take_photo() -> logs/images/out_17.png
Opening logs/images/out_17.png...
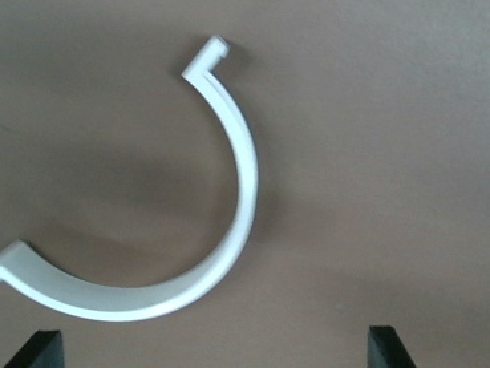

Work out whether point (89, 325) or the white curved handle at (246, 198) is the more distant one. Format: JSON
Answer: {"estimate": "point (89, 325)"}
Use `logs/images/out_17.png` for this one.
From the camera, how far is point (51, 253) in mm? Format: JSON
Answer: {"estimate_mm": 306}
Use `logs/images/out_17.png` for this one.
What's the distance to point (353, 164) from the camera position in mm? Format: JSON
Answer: {"estimate_mm": 281}
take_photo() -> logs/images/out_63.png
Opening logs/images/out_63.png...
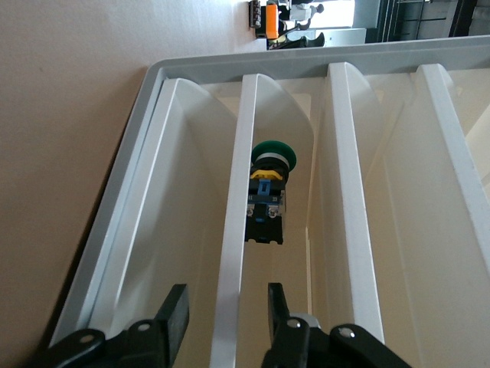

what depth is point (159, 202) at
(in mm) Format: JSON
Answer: {"estimate_mm": 205}
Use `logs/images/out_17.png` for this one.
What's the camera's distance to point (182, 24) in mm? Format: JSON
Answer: {"estimate_mm": 262}
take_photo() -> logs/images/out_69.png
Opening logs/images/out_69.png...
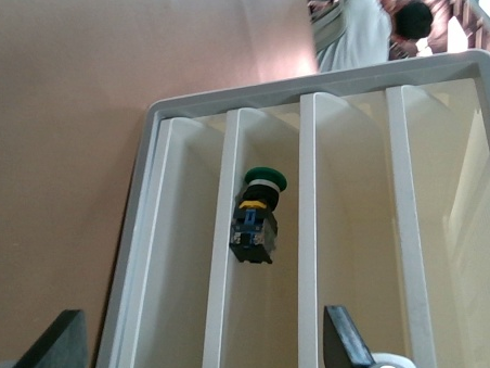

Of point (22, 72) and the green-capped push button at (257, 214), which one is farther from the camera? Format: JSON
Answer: {"estimate": "green-capped push button at (257, 214)"}
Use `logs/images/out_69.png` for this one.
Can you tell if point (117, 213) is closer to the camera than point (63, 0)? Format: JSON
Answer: {"estimate": false}
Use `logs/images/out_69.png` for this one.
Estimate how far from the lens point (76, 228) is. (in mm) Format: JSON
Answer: {"estimate_mm": 294}
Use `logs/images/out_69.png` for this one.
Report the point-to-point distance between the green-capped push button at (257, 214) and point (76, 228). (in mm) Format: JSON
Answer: {"estimate_mm": 137}
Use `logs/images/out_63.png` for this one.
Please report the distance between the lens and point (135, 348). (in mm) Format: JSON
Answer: {"estimate_mm": 98}
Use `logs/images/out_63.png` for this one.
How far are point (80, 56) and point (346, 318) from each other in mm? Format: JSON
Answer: {"estimate_mm": 200}
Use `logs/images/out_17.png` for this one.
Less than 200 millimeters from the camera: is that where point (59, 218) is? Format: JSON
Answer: {"estimate": false}
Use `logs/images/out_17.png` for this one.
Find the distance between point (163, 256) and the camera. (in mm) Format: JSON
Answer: {"estimate_mm": 303}
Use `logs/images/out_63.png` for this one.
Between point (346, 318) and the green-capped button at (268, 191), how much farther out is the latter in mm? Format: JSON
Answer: {"estimate_mm": 53}
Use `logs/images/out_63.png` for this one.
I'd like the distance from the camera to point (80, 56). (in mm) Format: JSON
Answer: {"estimate_mm": 163}
